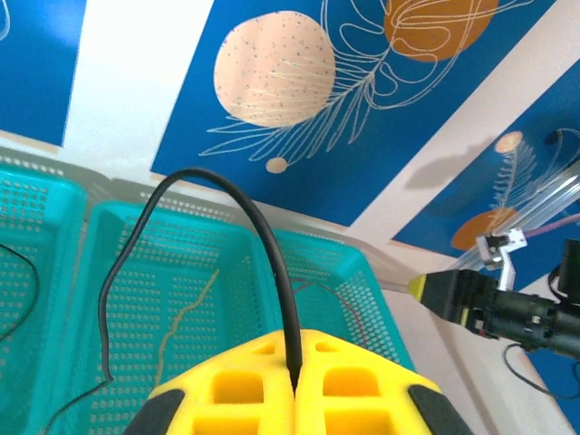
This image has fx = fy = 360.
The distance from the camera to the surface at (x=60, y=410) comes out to 33.0 cm.
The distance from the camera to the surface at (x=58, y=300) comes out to 39.4 cm.
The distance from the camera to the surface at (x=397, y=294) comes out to 92.9 cm.
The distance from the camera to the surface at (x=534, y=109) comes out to 62.5 cm.
